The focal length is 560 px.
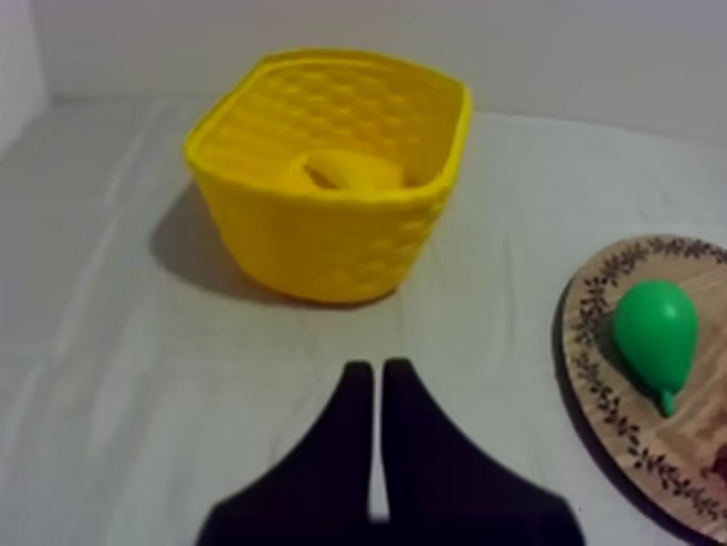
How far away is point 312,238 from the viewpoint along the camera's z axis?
0.366m

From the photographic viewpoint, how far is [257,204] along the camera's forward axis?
0.350 metres

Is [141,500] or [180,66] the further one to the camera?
[180,66]

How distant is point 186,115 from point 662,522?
0.625m

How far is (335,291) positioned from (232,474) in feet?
0.509

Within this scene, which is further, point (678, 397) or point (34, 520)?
point (678, 397)

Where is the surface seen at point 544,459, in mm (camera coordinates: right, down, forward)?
(116, 120, 334)

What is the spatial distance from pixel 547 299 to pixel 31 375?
0.410 m

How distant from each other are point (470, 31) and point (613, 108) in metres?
0.222

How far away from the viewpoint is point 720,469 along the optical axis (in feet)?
1.030

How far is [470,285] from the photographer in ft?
1.492

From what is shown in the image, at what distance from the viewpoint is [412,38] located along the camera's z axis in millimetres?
627

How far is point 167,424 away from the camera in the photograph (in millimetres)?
341

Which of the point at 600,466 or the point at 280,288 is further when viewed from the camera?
the point at 280,288

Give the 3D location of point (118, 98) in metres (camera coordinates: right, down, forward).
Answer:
(-0.324, -0.231, 0.666)

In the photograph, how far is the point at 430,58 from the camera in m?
0.643

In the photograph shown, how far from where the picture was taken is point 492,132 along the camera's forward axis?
0.655 m
